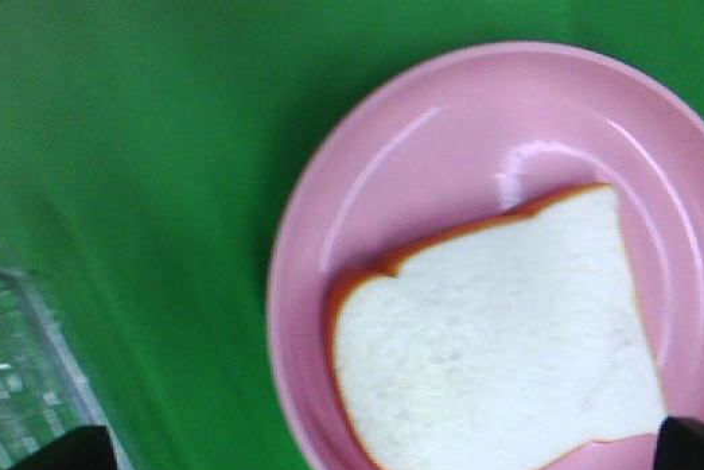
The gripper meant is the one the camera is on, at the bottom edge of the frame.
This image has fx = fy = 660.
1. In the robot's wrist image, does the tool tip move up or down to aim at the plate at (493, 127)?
Needs to go up.
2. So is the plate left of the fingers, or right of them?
Right!
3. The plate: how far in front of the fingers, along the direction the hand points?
Around 6.8 in forward.
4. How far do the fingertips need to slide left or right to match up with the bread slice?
Roughly 1.7 in to the right.
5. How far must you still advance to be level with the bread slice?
Estimated 5.2 in.
